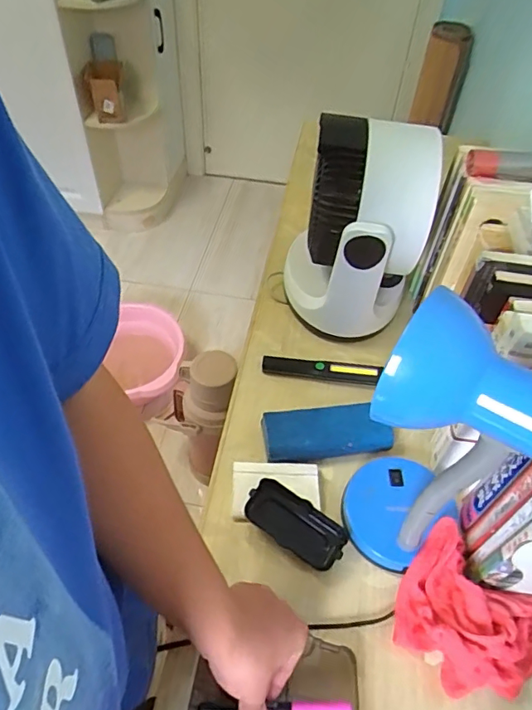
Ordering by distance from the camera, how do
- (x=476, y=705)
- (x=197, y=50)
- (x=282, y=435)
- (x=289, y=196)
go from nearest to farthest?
(x=476, y=705), (x=282, y=435), (x=289, y=196), (x=197, y=50)

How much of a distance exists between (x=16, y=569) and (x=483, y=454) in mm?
314

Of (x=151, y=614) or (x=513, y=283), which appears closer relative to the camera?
(x=151, y=614)

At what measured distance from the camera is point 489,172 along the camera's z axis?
601mm

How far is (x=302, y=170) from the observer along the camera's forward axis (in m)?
1.06

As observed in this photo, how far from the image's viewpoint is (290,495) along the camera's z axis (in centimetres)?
54.2

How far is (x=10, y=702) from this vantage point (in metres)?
0.19

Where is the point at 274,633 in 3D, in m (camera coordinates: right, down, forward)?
(0.007, 0.219, 0.393)

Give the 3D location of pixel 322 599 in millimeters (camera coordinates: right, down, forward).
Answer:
(58, 248, 506)

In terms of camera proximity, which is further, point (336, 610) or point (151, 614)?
point (336, 610)

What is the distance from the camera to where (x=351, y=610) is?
1.645 feet

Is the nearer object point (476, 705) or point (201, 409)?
point (476, 705)

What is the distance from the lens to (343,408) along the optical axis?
0.63 metres

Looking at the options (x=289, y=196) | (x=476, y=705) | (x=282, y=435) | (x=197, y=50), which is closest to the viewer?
(x=476, y=705)

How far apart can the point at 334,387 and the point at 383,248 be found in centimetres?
19.5

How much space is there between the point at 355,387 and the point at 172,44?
2.03 meters

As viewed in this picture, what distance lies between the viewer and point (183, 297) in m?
1.93

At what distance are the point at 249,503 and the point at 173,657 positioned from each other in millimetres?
156

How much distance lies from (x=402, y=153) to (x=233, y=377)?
0.57m

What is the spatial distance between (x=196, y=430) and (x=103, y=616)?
2.763ft

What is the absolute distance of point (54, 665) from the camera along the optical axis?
0.751 feet

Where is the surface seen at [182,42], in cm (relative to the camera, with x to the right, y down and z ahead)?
(-34.2, -128.1, 204.9)

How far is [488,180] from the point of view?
582 mm
